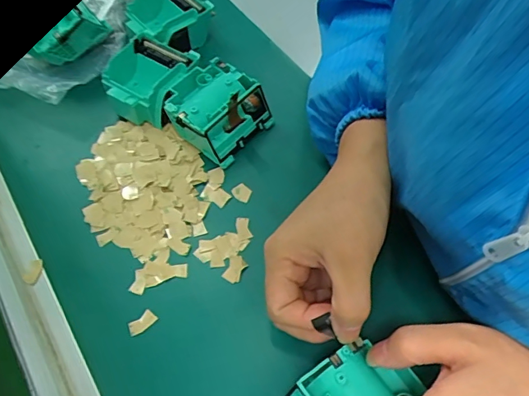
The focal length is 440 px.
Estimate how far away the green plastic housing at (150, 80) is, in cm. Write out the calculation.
Opposite edges: (161, 43), (121, 117)
Physical size ≈ 7.8 cm
Apparent size = √((161 - 121)² + (117 - 43)²) = 84 px
Depth = focal length × physical size / apparent size = 440 × 7.8 / 84 = 40.9 cm
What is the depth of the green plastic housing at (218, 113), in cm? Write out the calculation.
Opposite edges: (182, 77), (244, 145)
Physical size ≈ 8.2 cm
Apparent size = √((244 - 182)² + (145 - 77)²) = 92 px
Depth = focal length × physical size / apparent size = 440 × 8.2 / 92 = 39.2 cm
